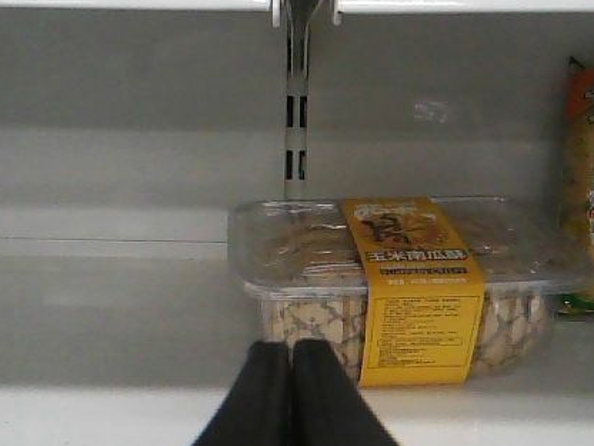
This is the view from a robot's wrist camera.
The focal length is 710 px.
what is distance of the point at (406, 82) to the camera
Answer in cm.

Roughly 59.9 cm

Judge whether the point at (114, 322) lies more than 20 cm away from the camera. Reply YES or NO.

YES

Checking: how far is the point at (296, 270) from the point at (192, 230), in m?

Roughly 0.231 m

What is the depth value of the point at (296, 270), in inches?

Roughly 17.9 in

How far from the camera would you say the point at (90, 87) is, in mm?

Roughly 612 mm

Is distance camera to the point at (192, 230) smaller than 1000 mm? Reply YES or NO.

YES

